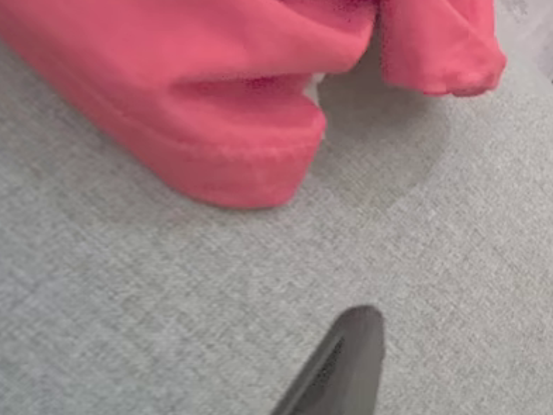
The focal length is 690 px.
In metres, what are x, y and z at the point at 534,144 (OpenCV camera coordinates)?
(0.115, -0.031, 0.304)

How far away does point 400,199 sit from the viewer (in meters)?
0.221

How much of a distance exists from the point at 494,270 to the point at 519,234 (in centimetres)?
3.0

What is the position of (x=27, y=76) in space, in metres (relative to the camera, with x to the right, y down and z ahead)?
(-0.051, -0.028, 0.176)

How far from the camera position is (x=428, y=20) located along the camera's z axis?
0.636ft

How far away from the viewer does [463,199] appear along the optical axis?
0.791ft

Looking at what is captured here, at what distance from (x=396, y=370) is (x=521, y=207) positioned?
109mm

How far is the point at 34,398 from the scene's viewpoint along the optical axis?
14.1cm

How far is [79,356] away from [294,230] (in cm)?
6.4

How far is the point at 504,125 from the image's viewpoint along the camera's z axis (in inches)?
11.60

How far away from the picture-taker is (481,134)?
0.904ft

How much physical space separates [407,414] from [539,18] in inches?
61.32

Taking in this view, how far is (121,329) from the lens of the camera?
0.509 ft

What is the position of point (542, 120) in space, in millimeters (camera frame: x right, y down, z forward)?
(129, -46, 331)

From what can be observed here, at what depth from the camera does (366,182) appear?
0.712 ft

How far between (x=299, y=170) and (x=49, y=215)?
0.057m

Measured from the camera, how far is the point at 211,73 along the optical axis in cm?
16.0

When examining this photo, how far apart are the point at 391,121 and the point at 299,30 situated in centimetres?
8.2
